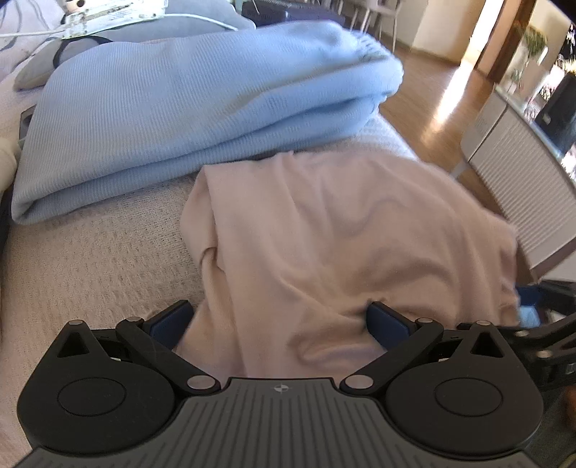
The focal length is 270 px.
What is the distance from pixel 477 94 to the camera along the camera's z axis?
80.99 inches

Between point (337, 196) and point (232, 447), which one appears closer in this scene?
point (232, 447)

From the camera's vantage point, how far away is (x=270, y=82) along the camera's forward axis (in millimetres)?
167

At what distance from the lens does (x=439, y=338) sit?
0.080m

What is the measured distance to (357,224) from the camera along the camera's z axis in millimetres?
149

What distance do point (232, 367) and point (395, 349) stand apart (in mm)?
76

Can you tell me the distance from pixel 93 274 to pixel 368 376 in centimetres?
15.5

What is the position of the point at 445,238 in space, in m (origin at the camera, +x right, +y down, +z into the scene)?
(0.096, 0.000, 0.140)

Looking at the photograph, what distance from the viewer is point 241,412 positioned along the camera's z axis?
51 mm

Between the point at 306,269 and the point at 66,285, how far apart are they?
148 mm

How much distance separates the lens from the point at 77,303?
4.90 inches

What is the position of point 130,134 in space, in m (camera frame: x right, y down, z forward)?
(-0.094, -0.064, 0.137)

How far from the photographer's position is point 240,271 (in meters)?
0.125

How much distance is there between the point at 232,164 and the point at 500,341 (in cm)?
16.1

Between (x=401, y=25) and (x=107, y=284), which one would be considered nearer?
(x=107, y=284)

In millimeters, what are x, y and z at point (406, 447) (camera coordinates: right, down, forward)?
(25, 42, 38)

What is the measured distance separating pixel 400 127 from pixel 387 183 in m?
1.150

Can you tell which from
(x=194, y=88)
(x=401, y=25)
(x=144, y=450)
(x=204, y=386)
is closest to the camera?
(x=144, y=450)

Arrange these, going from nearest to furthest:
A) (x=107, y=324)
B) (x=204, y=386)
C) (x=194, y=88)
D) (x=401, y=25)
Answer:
(x=204, y=386) → (x=107, y=324) → (x=194, y=88) → (x=401, y=25)

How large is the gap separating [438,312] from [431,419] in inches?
3.86

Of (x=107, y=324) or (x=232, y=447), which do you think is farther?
(x=107, y=324)

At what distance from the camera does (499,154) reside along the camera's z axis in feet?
1.829

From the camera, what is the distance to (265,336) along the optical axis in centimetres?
11.8
